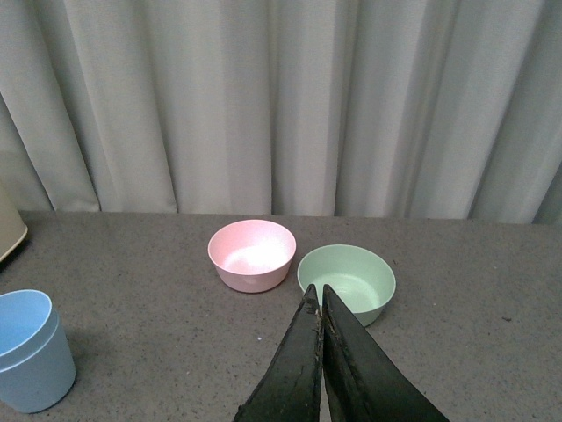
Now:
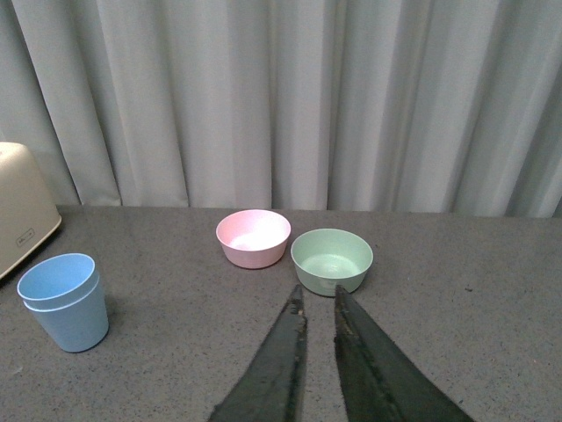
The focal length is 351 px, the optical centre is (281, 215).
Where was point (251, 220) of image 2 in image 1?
[249, 233]
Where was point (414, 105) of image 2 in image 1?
[437, 96]
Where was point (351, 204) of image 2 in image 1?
[362, 209]
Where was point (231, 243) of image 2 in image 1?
[225, 264]
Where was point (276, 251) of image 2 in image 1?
[278, 273]
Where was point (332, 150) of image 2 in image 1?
[341, 149]
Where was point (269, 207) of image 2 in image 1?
[268, 212]
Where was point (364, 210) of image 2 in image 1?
[377, 216]
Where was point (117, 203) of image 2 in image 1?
[95, 208]
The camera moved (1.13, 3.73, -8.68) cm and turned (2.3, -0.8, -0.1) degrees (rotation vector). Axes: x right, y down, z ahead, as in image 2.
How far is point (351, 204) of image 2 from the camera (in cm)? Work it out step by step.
In image 1: (362, 209)
Lens distortion: small
With the camera's turn undone = (362, 209) rotated by (-2.3, 0.8, 0.1) degrees = (367, 223)
Parallax in y = 223 − 204 = 19 px
Pixels from centre = 223 − 215 = 8 px
Depth = (focal length × move down − pixels from centre × move ahead) ÷ parallax = (351 × 3.73 − 8 × (-8.68)) ÷ 19 = (1309.23 − (-69.44)) ÷ 19 = 1378.67 ÷ 19 = 72.6 cm
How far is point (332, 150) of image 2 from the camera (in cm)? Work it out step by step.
In image 1: (341, 149)
Lens distortion: small
With the camera's turn undone = (341, 149) rotated by (-2.3, 0.8, 0.1) degrees = (346, 163)
Parallax in x = 346 − 332 = 14 px
Pixels from centre = 346 − 281 = 65 px
Depth = (focal length × move right − pixels from centre × move ahead) ÷ parallax = (351 × 1.13 − 65 × (-8.68)) ÷ 14 = (396.63 − (-564.2)) ÷ 14 = 960.83 ÷ 14 = 68.6 cm
